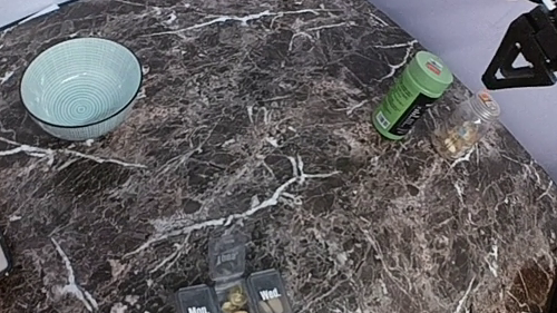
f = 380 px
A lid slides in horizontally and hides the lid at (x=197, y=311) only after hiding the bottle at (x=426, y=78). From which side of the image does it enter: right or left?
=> right
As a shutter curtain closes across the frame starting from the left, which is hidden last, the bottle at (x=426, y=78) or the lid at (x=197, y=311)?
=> the bottle
